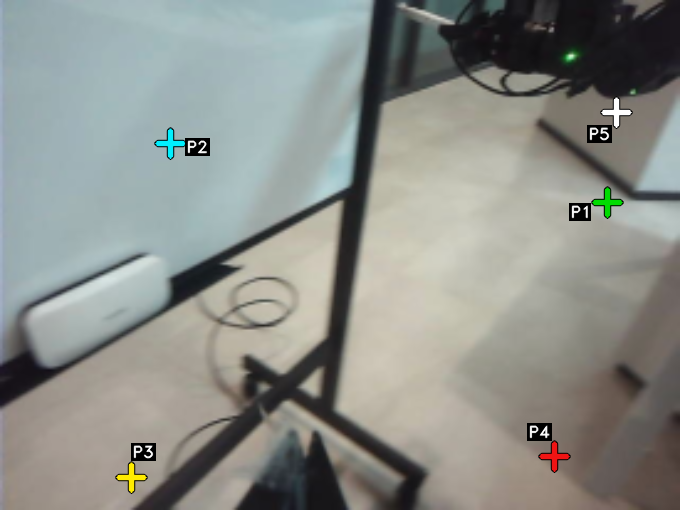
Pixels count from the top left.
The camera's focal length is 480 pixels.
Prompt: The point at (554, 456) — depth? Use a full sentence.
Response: From where the picture was taken, the point at (554, 456) is about 47.0 inches away.

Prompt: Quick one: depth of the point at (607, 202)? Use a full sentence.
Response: In this image, the depth of the point at (607, 202) is roughly 97.6 inches.

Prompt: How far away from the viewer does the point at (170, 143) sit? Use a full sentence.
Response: The point at (170, 143) has a depth from the camera of 18.3 inches.

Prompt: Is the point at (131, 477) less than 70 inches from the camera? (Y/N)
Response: Y.

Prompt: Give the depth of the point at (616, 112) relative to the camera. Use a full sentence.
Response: The camera sees the point at (616, 112) at a depth of 104.8 inches.

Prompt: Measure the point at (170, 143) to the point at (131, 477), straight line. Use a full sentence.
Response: Between the point at (170, 143) and the point at (131, 477), the distance is 35.0 inches.

